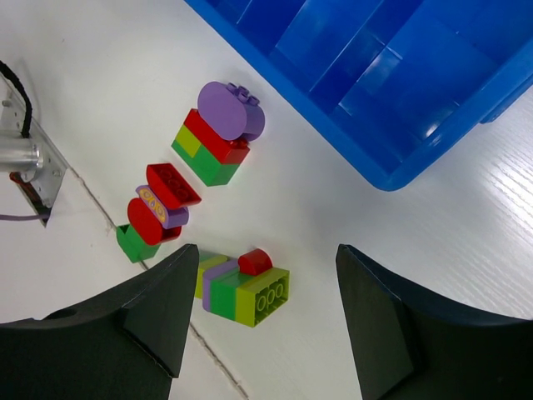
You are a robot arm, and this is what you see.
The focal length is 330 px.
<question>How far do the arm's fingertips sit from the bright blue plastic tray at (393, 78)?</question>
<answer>18.3 cm.</answer>
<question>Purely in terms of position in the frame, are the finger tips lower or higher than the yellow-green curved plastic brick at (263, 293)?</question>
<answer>Higher.</answer>
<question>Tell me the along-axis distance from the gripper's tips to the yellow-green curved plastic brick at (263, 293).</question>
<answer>4.8 cm.</answer>
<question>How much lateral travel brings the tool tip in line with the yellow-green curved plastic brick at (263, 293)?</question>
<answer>Left by 0.5 cm.</answer>
